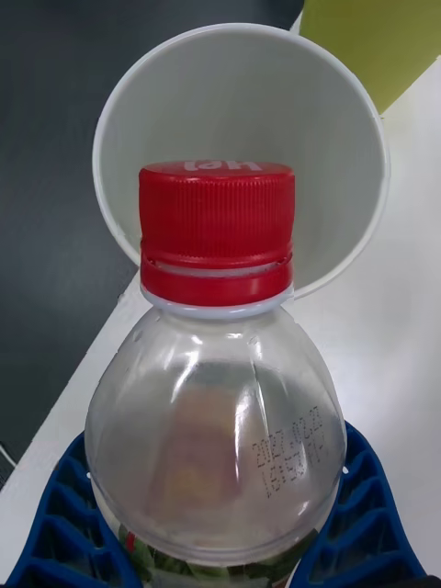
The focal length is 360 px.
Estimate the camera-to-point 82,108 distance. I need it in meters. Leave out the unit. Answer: 1.28
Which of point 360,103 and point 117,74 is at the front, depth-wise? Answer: point 360,103
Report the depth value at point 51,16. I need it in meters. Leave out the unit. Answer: 1.34
